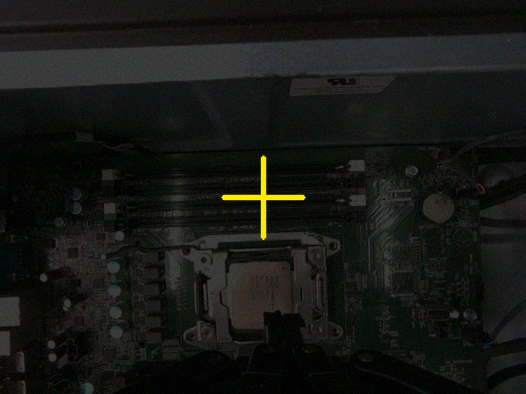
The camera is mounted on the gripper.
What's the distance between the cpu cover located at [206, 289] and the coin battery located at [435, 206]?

15.3 cm

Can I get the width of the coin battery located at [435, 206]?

2.4 cm

